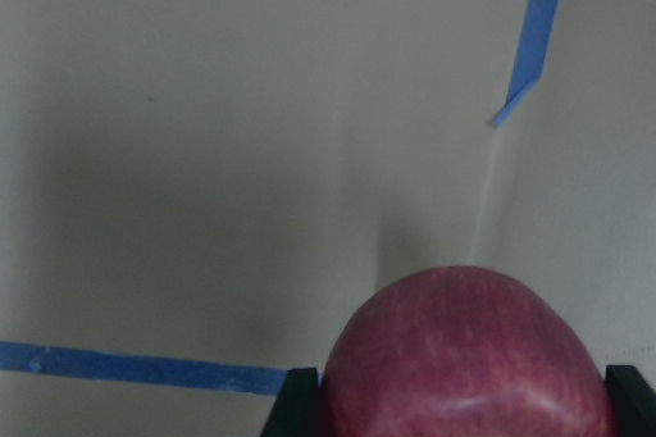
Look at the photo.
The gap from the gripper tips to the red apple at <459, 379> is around 0.038 metres.
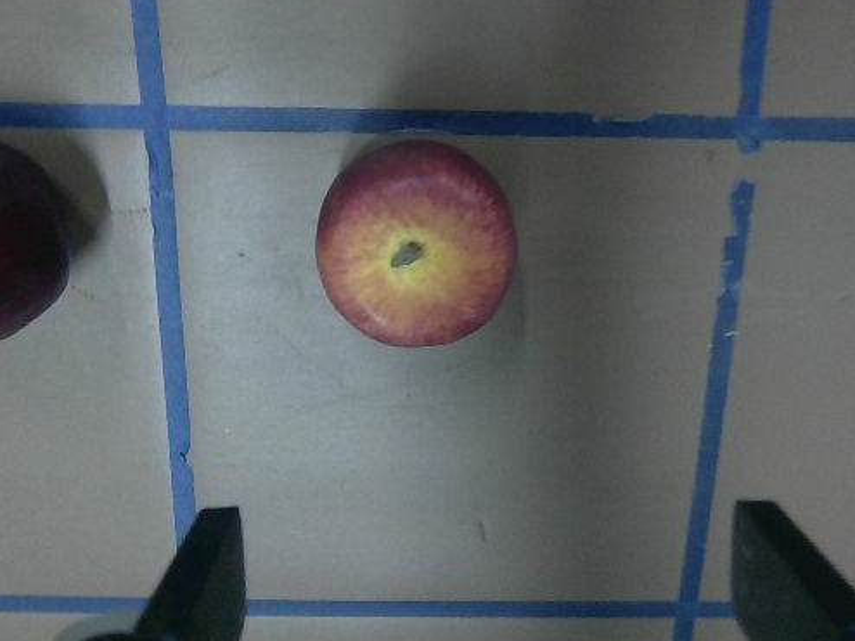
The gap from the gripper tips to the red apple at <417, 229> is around 0.128 metres.
